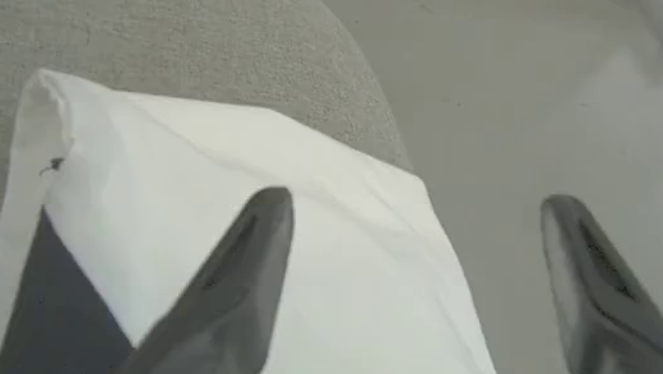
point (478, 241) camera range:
710 mm.
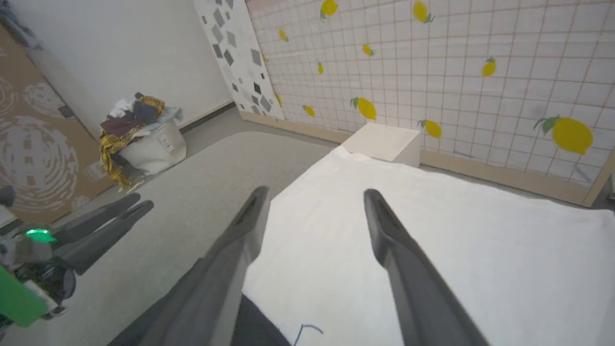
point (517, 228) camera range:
228 mm.
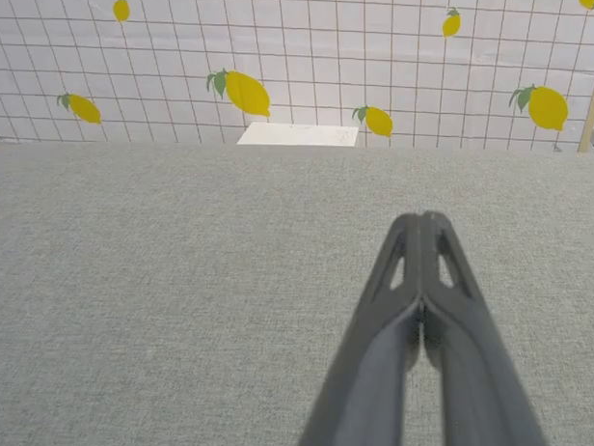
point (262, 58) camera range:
873 mm.
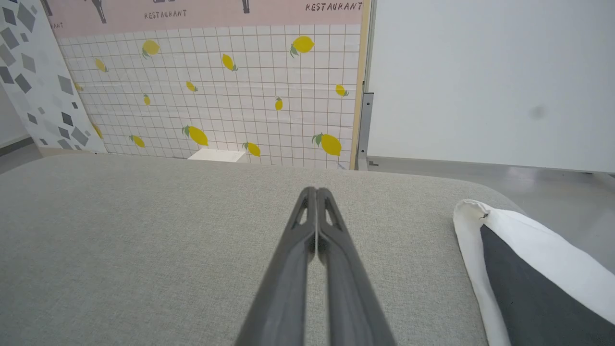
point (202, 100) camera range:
907 mm.
